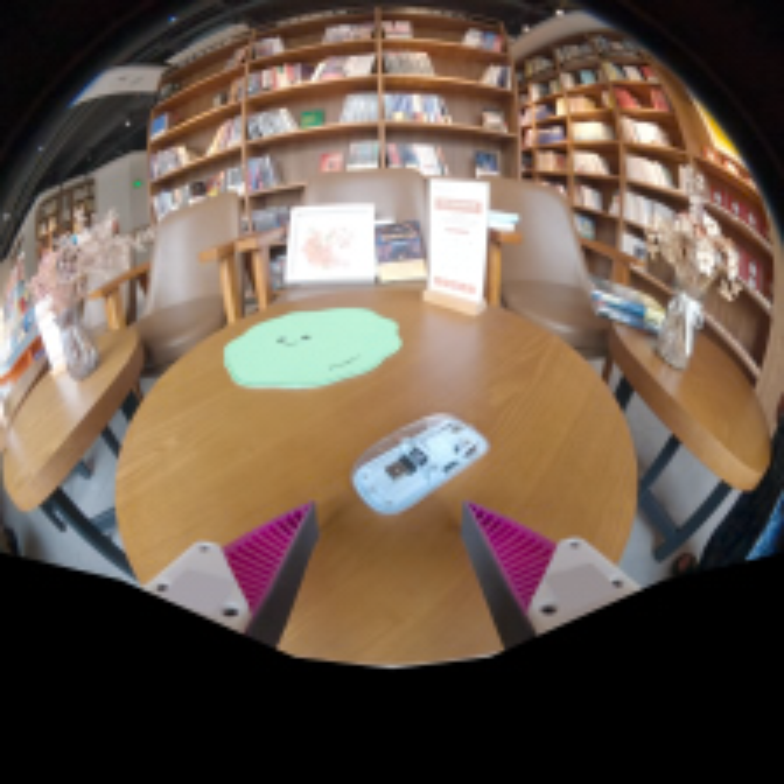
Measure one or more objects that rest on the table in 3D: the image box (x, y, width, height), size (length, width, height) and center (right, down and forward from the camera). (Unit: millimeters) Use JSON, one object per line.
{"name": "transparent computer mouse", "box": [354, 413, 136, 101], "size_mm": [109, 62, 19], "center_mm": [21, 52, 240]}

